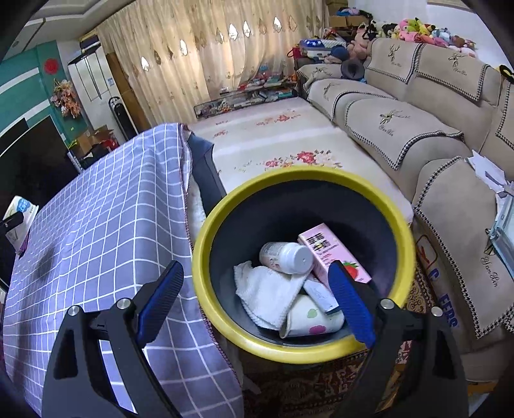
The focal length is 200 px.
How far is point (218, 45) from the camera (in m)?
1.837
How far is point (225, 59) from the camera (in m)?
1.998
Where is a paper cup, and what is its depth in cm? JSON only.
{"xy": [312, 318], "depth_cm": 22.2}
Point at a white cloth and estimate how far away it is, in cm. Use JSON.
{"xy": [267, 293], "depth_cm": 25.1}
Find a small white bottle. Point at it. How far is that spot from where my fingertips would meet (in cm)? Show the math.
Where the fingertips would meet: pixel (257, 264), depth ~ 12.9 cm
Small white bottle: pixel (286, 257), depth ~ 26.0 cm
Ahead = object depth - fingertip depth = 26.0 - 12.9 = 13.1 cm
Right of the fingertips ~ 4.1 cm
Down from the fingertips ~ 2.7 cm
Distance = sqrt(ahead**2 + right**2 + down**2) = sqrt(13.1**2 + 4.1**2 + 2.7**2) = 14.0 cm
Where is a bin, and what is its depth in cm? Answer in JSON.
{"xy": [206, 225], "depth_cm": 22.4}
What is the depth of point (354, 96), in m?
1.032
